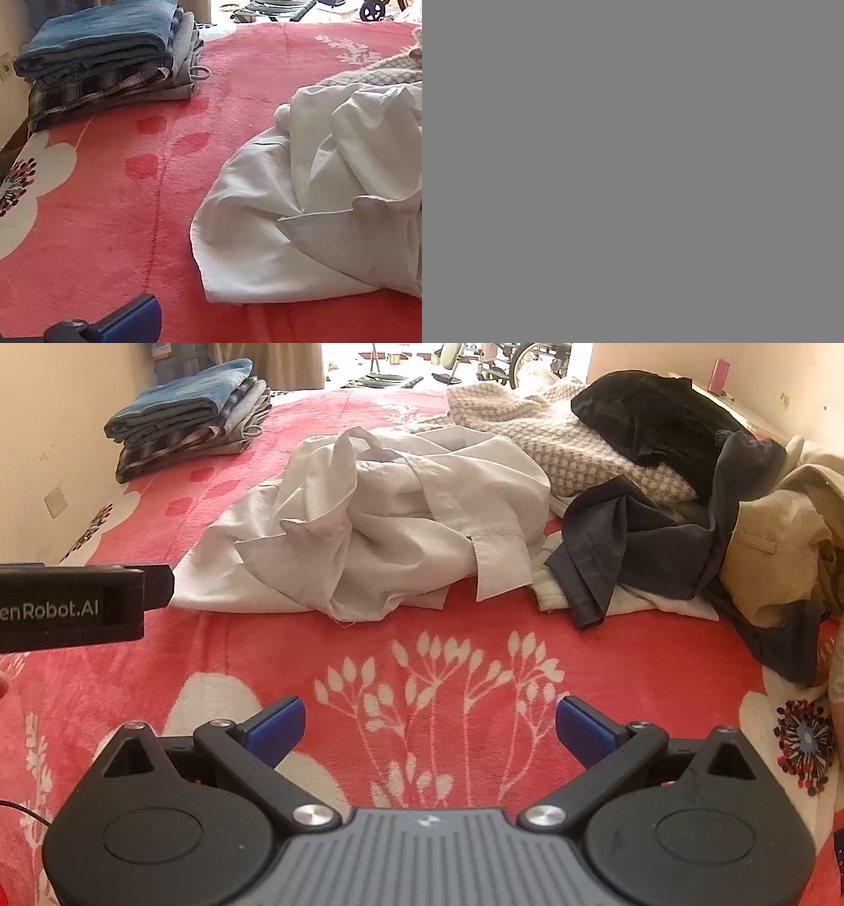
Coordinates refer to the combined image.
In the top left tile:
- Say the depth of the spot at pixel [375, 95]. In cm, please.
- Approx. 36.7 centimetres
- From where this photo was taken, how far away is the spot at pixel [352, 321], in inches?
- Approx. 11.3 inches
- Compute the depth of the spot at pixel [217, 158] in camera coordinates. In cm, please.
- Approx. 47.7 centimetres
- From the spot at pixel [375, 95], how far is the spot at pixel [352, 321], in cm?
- Approx. 20.9 centimetres
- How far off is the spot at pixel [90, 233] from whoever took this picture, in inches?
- Approx. 16.1 inches
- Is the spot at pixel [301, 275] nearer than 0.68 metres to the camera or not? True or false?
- True
